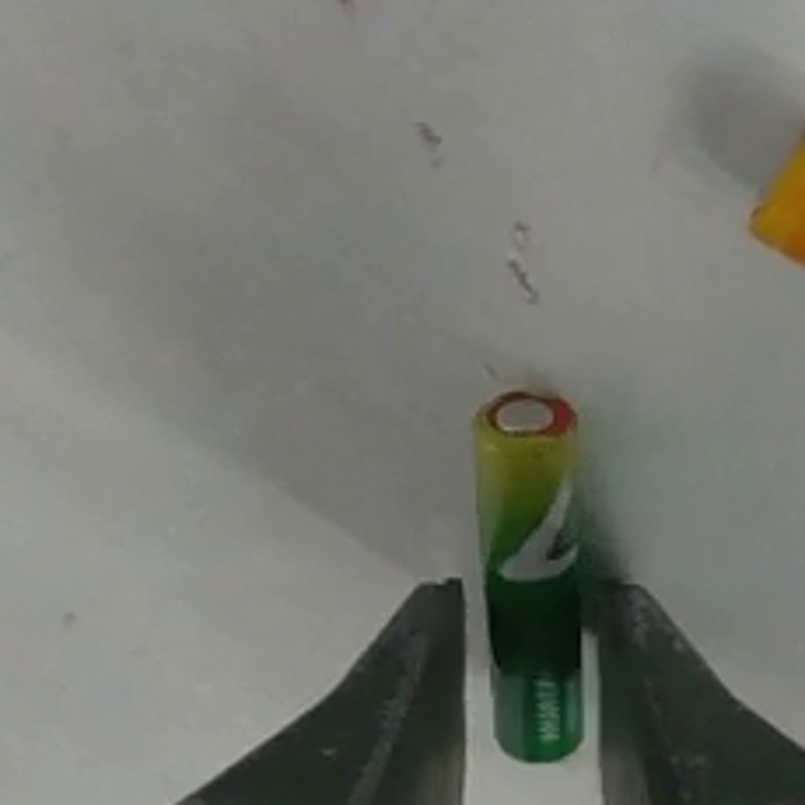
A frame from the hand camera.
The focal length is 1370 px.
### Does the green battery fit in 0.025 m of space side to side? (Y/N)
Y

### So how far away from us is the green battery in this picture? Round it. Answer in a sentence.
I'd say 0.14 m.

